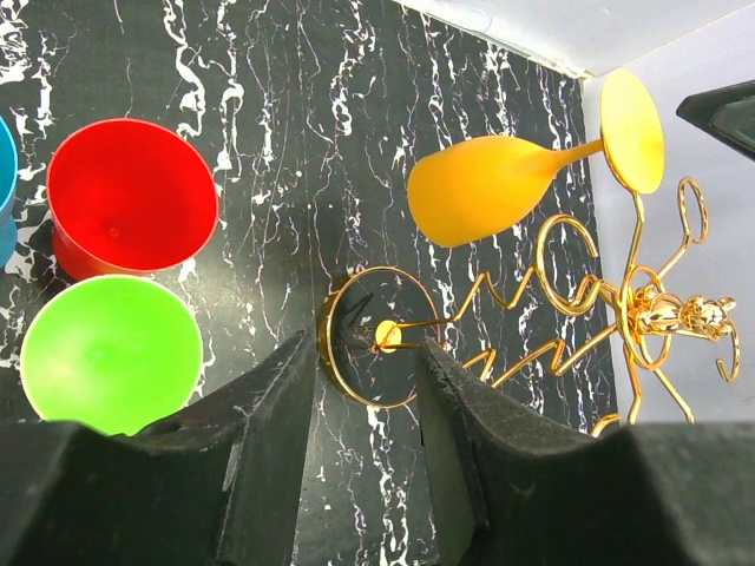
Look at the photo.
Euclidean distance to the green cup near (111, 350) from fingertips (cm)	24.8
the red cup near (132, 197) horizontal side vs hand	left
